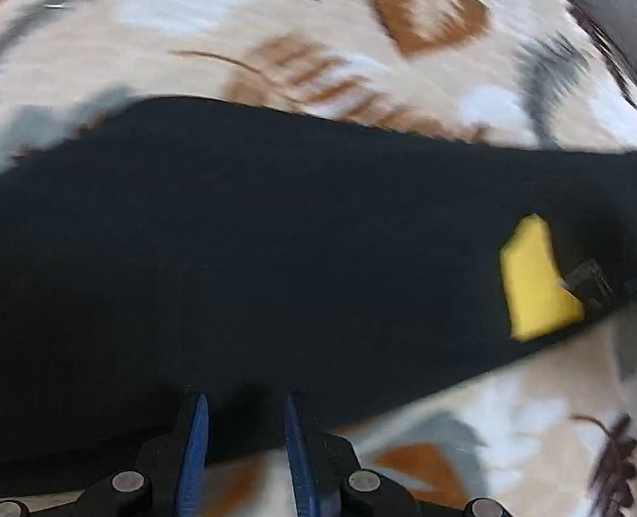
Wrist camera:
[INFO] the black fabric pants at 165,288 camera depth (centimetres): 15
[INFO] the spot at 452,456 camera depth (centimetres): 17
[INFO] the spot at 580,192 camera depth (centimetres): 23
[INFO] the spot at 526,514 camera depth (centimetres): 16
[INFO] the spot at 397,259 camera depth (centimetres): 18
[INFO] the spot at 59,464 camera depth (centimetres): 12
